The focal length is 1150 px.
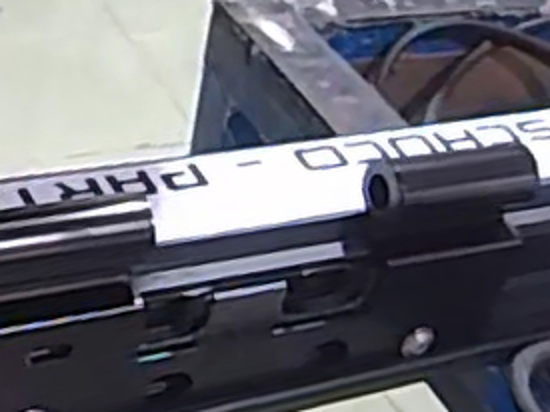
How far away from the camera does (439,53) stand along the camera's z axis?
0.71 metres

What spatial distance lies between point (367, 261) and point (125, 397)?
91mm

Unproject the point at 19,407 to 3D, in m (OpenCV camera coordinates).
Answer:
(-0.077, 0.061, 0.341)

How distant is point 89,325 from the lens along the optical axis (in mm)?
335

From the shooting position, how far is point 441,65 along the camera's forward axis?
70.9cm

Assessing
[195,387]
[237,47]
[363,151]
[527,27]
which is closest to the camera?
[195,387]

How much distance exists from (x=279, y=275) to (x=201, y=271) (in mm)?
27

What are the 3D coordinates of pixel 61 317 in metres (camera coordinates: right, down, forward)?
(-0.062, 0.032, 0.330)

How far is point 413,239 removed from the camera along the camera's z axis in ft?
1.29

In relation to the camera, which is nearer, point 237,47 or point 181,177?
point 181,177

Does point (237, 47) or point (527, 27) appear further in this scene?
point (527, 27)

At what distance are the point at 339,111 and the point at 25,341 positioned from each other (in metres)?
0.29

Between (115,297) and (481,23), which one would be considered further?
(481,23)

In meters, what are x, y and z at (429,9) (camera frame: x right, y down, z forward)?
(0.092, -0.118, 0.696)

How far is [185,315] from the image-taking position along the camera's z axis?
0.36 metres

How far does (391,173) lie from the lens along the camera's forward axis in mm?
372

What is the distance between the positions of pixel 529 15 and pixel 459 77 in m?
0.06

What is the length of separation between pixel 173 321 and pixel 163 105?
1945mm

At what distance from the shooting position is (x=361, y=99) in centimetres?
58.7

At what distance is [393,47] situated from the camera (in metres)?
0.68

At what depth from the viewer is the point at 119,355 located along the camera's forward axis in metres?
0.35

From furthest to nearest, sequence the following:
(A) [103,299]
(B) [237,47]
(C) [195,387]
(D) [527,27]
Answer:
(D) [527,27] → (B) [237,47] → (C) [195,387] → (A) [103,299]

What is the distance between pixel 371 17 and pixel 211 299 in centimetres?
35.3
